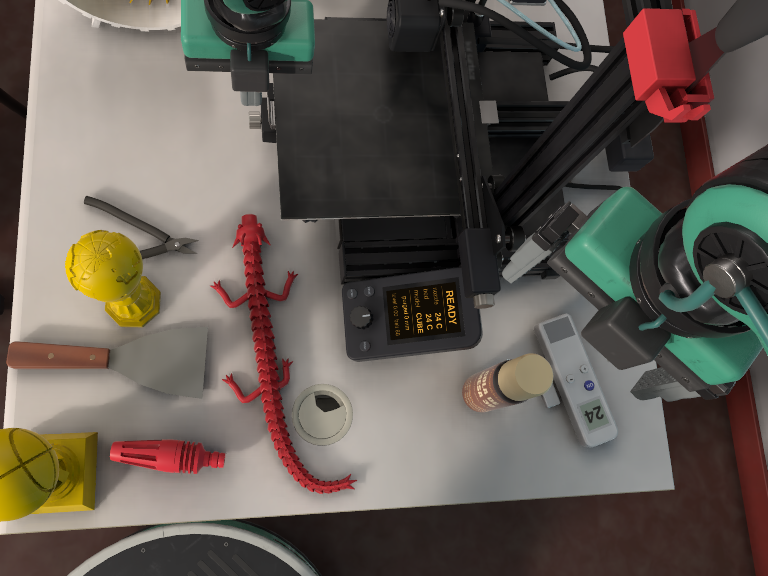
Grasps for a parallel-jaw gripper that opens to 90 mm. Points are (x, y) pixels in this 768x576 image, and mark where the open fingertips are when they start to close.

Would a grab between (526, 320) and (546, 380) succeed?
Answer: No

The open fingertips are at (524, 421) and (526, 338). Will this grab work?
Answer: Yes

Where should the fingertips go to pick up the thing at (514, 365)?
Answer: [[509, 349], [532, 409]]

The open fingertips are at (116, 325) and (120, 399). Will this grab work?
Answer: No

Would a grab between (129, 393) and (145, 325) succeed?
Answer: No

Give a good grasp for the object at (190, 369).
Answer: [[107, 381], [113, 336]]

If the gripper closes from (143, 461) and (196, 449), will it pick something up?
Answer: No

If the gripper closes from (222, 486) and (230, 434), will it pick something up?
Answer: No

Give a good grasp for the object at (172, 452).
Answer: [[166, 482], [174, 429]]

